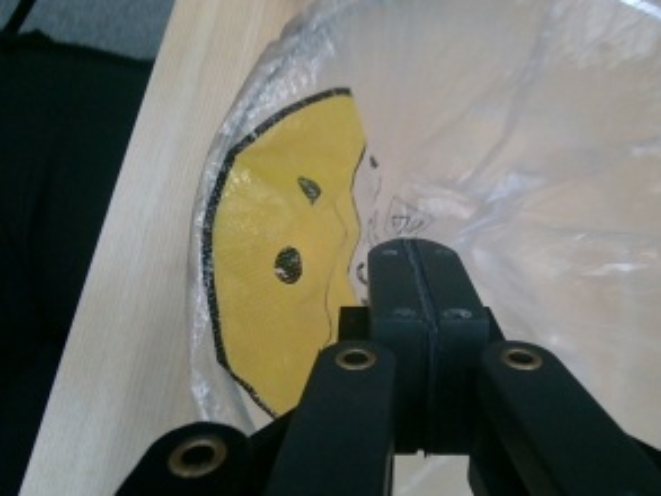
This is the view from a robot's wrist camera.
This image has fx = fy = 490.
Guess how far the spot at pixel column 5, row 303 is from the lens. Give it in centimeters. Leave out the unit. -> 35.7
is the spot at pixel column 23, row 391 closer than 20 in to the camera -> Yes.
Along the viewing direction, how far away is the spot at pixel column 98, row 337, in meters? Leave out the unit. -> 0.249
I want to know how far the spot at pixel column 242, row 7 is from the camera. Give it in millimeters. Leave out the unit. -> 320
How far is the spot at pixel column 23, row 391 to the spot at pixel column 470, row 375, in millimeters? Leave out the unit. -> 370
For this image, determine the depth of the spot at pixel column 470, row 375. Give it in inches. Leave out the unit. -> 3.2
